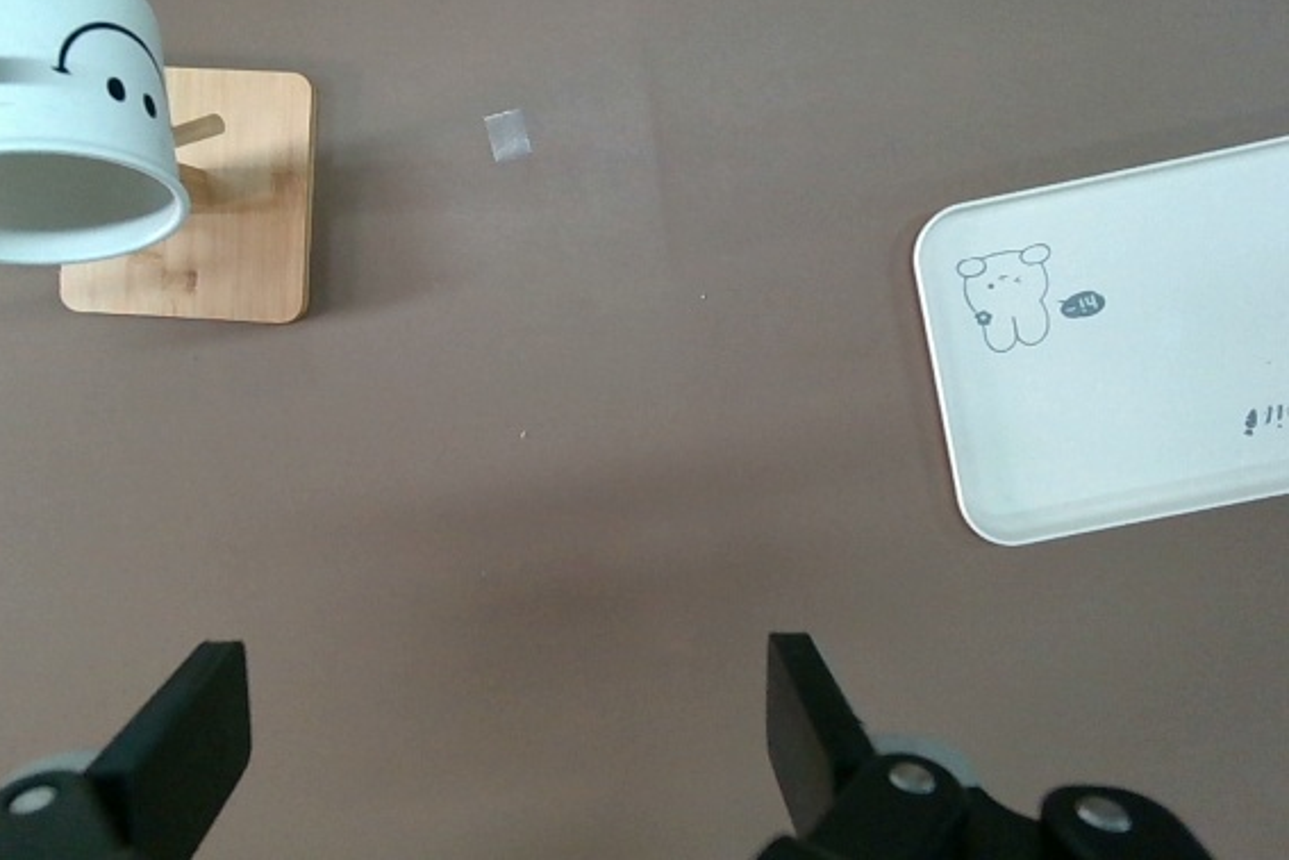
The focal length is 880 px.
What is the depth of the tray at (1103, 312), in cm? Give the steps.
Physical size ≈ 21.6 cm
Edges: (1095, 179), (1160, 514)
Size in pixels = √((1160 - 1095)² + (514 - 179)²) = 341 px
Depth = focal length · physical size / size in pixels = 880 · 21.6 / 341 = 55.7 cm
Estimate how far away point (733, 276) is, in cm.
56.0
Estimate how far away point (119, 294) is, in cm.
56.6
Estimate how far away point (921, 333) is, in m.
0.557
